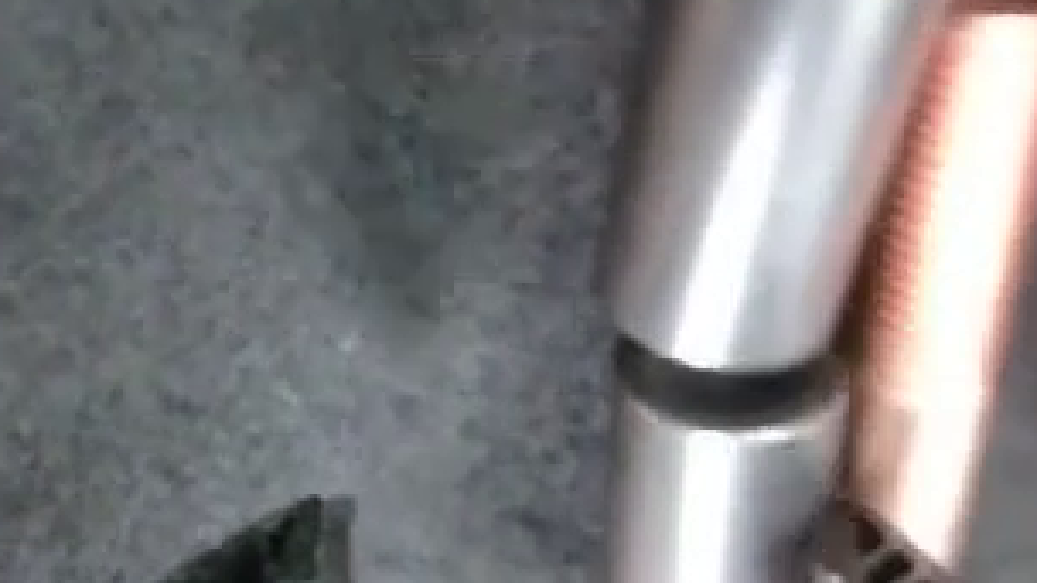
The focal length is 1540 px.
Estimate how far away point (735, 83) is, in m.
0.11
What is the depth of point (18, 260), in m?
0.14
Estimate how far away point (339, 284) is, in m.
0.13
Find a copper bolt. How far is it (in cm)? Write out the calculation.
Pixel: (953, 247)
Edge pixels: (874, 257), (1018, 289)
Apparent size = sqrt((1018 - 874)^2 + (289 - 257)^2) = 148 px
True size ≈ 1.1 cm
Distance = focal length * true size / apparent size = 1540 * 1.1 / 148 = 11.4 cm
